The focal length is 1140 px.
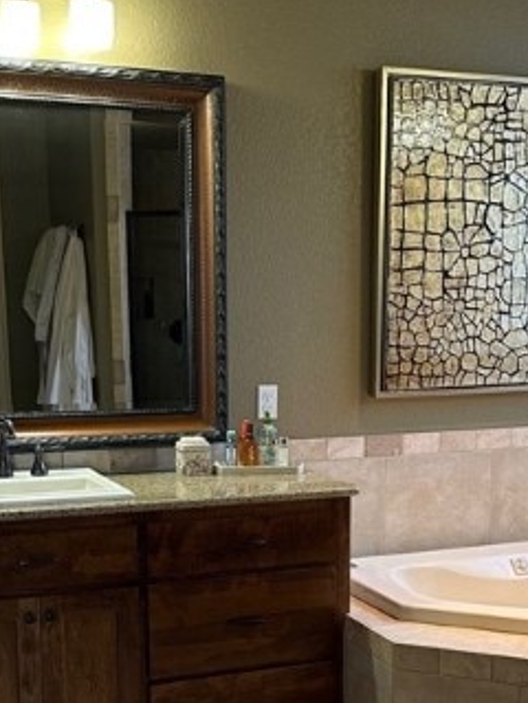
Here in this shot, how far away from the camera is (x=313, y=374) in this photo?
3.71 meters

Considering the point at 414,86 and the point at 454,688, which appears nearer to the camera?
the point at 454,688

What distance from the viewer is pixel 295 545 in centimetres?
317

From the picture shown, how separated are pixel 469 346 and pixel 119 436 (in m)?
1.22

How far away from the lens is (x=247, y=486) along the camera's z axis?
10.6ft

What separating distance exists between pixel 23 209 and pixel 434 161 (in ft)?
4.34

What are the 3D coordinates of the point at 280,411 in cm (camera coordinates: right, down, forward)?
(5, 20, 367)

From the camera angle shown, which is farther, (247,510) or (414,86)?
(414,86)

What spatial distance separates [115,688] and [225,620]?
0.35 m

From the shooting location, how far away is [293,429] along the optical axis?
3.69 metres

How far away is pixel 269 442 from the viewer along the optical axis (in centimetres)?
353

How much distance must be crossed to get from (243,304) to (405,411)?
675mm

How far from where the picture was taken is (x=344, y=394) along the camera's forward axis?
375 centimetres

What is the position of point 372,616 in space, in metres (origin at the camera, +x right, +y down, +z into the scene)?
(0.31, 0.76, 3.21)

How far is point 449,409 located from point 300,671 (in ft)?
3.72

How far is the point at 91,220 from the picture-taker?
342 centimetres

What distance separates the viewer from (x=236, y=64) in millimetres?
3590

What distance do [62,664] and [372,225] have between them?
67.6 inches

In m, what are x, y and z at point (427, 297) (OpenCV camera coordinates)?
(0.54, -0.17, 3.78)

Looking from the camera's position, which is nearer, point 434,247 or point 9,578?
point 9,578

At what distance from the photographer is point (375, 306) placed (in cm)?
375
